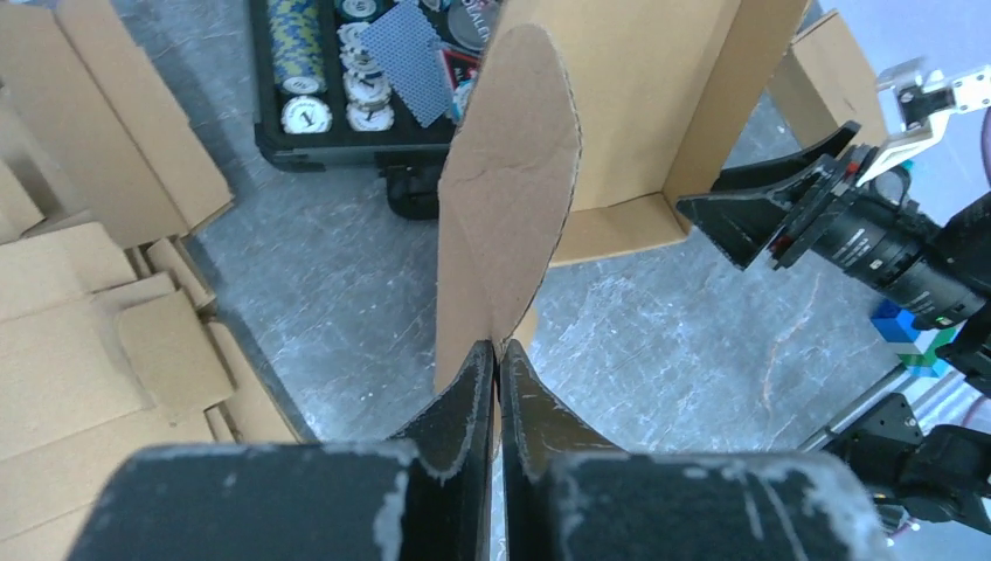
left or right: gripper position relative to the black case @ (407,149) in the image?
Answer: right
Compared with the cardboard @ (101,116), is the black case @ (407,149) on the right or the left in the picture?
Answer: right
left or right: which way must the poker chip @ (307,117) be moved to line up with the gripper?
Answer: right
